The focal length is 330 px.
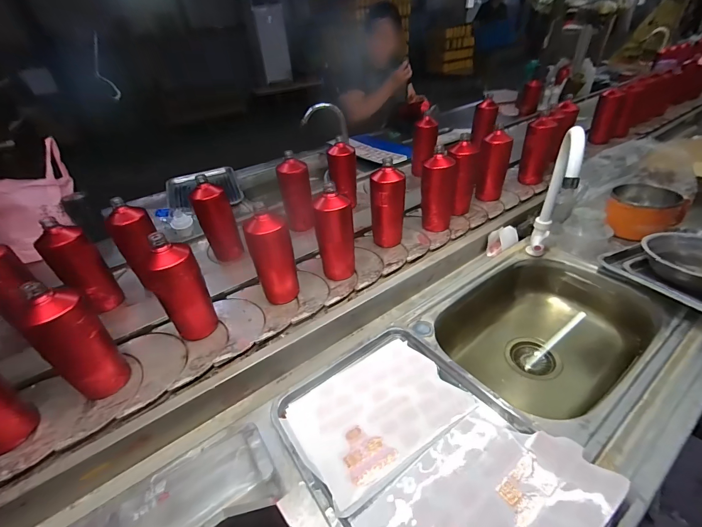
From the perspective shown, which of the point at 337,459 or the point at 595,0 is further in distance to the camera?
the point at 595,0

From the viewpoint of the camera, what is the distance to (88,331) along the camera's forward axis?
20.19 inches

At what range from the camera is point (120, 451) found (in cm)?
49.2

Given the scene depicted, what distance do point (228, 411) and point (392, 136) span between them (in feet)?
4.932

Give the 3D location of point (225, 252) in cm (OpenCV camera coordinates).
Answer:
(-32.3, -2.7, 85.2)

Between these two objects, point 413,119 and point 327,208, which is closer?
point 327,208

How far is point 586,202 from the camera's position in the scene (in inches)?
34.56

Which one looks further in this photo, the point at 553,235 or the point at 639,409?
the point at 553,235

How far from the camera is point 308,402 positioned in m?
0.531

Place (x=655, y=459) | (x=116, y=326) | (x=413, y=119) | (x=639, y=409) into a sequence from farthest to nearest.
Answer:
(x=413, y=119) → (x=116, y=326) → (x=639, y=409) → (x=655, y=459)

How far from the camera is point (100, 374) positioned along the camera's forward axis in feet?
1.789

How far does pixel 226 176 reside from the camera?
4.503 feet

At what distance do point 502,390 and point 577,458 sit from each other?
335 millimetres

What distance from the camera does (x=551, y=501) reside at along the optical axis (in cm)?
38.6

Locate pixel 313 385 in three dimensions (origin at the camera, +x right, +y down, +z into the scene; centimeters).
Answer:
(-6.3, 20.5, 55.6)

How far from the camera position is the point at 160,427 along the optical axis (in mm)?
519

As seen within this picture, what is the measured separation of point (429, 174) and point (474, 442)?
599 mm

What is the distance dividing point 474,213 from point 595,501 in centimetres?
71.4

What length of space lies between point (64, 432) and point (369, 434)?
47.3 centimetres

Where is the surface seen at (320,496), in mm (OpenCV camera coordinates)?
(-38, 290, 413)

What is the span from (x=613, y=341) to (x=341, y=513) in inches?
25.11

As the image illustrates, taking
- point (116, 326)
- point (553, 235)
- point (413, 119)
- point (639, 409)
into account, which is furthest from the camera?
point (413, 119)

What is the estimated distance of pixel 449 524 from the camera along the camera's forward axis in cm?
39.7
